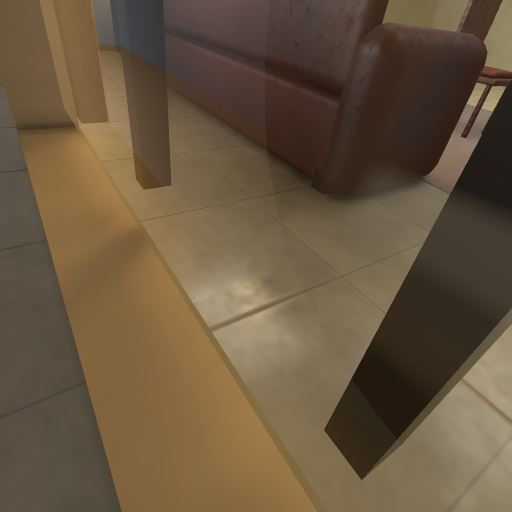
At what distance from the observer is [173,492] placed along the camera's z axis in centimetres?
22.9

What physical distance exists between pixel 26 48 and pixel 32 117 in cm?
12.9

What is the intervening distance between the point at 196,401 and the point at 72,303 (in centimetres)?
17.6

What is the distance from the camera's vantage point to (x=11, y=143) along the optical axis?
1.686 meters

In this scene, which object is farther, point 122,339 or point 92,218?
point 92,218

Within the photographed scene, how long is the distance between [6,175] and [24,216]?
1.243 ft

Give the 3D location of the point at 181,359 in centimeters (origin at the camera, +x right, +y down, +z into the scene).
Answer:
(-7.1, 9.9, 31.1)

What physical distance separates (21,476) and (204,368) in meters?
0.558

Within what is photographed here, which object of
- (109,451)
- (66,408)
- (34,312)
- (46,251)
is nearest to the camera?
(109,451)

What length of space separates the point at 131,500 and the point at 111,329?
15.3 centimetres

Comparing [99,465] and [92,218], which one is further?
[99,465]

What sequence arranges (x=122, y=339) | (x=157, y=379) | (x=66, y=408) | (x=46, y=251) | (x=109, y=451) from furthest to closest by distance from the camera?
(x=46, y=251), (x=66, y=408), (x=122, y=339), (x=157, y=379), (x=109, y=451)

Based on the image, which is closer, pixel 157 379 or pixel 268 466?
pixel 268 466

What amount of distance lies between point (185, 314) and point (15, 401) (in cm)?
60.3

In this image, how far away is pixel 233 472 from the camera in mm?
243

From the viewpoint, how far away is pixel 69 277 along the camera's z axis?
14.88 inches

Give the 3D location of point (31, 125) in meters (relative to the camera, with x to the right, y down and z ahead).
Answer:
(-0.484, -0.281, 0.705)

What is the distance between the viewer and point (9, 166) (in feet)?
4.898

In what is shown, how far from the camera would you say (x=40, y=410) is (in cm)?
68.6

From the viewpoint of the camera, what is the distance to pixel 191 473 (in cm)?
23.9

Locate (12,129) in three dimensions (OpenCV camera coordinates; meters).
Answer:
(-1.363, -0.708, 1.830)

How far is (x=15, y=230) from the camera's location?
113.9cm

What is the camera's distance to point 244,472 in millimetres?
243
